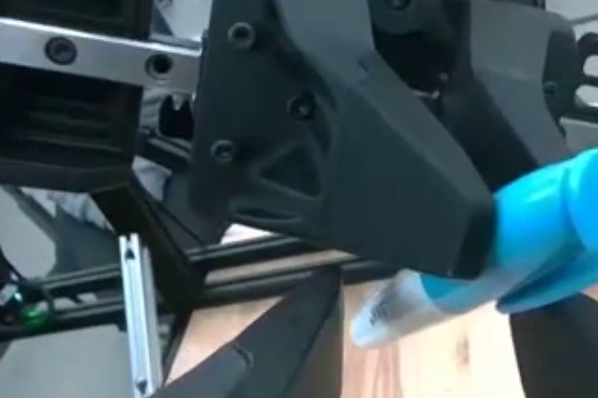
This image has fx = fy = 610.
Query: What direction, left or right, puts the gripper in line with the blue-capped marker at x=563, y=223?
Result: Right.
